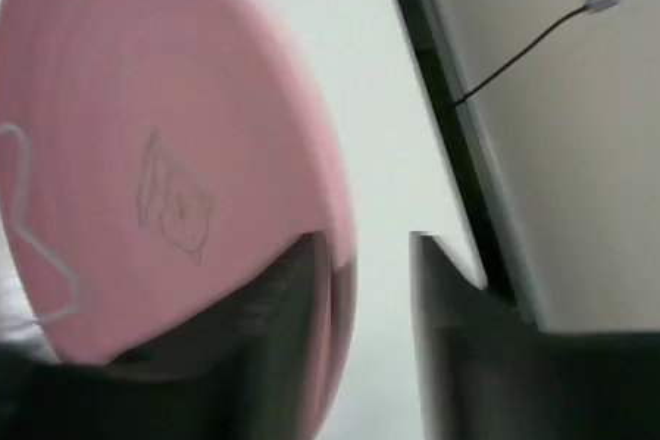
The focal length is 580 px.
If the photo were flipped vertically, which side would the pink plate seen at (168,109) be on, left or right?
left
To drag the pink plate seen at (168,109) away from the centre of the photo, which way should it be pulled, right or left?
left
